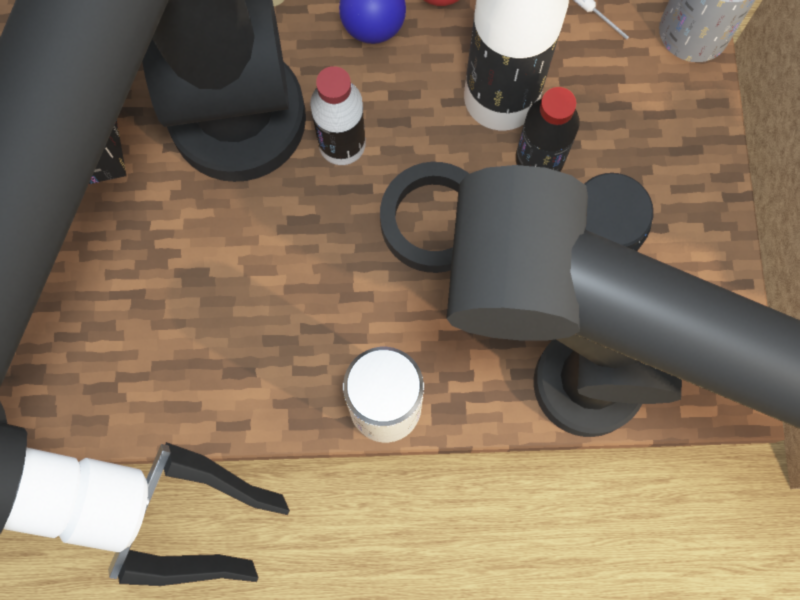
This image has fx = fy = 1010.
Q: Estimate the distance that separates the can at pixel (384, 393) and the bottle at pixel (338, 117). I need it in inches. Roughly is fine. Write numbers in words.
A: ten inches
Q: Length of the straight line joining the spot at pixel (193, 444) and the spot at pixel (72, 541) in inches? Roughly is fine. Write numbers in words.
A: ten inches
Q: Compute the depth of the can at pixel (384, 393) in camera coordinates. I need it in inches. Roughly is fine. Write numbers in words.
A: thirty-two inches
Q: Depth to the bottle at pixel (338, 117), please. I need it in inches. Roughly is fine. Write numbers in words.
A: thirty-six inches
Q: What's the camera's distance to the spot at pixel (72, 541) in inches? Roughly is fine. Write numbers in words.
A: twenty-seven inches
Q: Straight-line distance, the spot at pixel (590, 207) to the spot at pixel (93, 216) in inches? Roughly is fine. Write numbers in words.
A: nineteen inches
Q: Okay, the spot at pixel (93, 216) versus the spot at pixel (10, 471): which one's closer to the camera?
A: the spot at pixel (10, 471)
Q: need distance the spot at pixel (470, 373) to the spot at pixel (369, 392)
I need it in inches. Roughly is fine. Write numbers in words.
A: six inches
